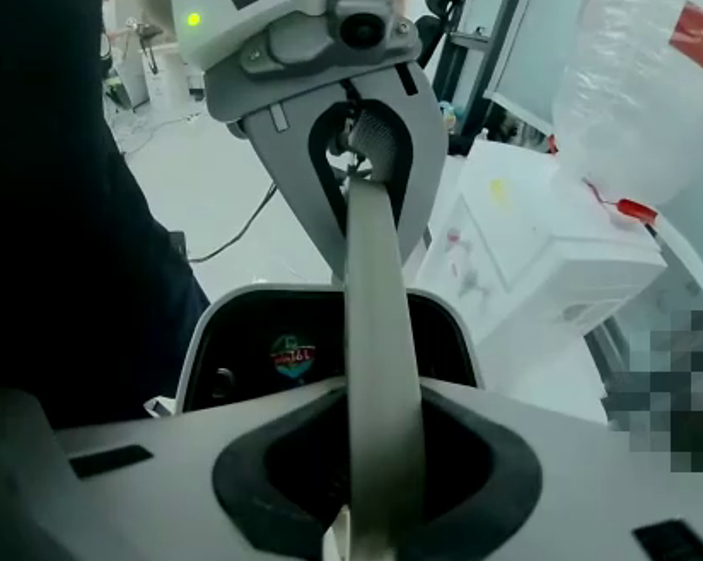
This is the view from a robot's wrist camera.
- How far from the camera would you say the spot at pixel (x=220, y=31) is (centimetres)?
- 6.7 centimeters
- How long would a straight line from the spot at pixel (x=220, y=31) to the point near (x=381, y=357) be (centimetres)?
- 13.9 centimeters
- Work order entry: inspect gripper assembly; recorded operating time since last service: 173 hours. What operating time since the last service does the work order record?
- The work order records an operating time of 173 hours since the last service.
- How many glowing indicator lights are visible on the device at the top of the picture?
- One glowing indicator light is visible.
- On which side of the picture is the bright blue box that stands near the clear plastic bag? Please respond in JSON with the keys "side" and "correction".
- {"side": "right", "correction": "The box near the clear plastic bag is white, not bright blue."}
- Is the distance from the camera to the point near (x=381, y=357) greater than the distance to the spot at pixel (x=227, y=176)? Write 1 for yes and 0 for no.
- 0
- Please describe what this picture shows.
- The picture shows a close view of grey robotic gripper hardware with a long pale grey band running between two openings, above a dark-interior receptacle, with a white box and a clear plastic bag to the right.
